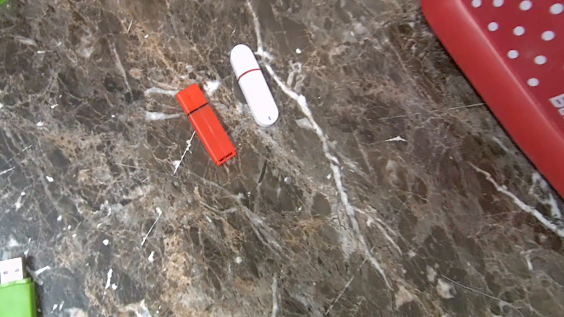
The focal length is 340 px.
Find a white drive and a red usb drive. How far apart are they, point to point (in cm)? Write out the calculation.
White drive: at (255, 90), depth ≈ 24.3 cm
Red usb drive: at (205, 123), depth ≈ 23.1 cm
Difference in the image plane ≈ 4.2 cm
Depth difference = 24.3 - 23.1 = 1.2 cm
Straight-line distance = √(difference in the image plane² + depth difference²) = √(4.2² + 1.2²) = 4.4 cm
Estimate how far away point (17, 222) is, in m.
0.204
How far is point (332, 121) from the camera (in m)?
0.260
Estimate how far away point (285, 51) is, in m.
0.263
